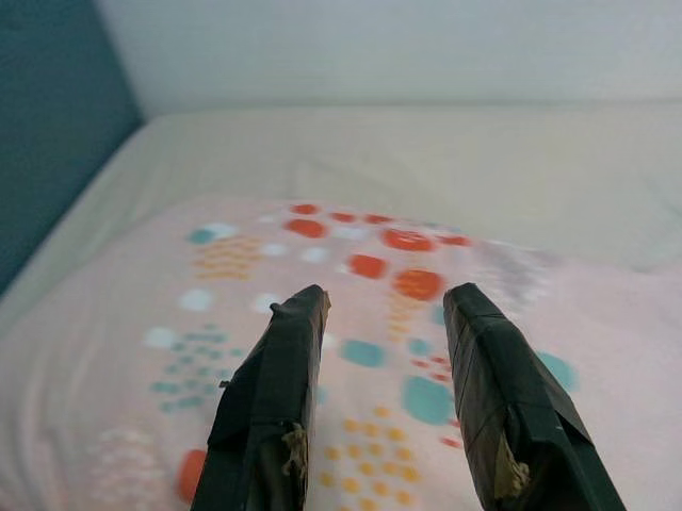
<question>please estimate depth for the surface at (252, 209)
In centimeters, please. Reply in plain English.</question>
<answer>Measured from the camera, the surface at (252, 209) is 41.5 cm away.</answer>
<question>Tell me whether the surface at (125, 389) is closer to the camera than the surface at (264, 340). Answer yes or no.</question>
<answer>no</answer>
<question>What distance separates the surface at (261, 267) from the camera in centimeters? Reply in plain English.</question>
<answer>Measured from the camera, the surface at (261, 267) is 34.0 cm away.</answer>
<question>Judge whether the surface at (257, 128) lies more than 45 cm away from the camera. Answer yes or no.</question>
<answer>yes</answer>
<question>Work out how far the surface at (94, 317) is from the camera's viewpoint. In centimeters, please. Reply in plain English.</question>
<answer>The estimated depth of the surface at (94, 317) from the camera is 32.9 cm.</answer>
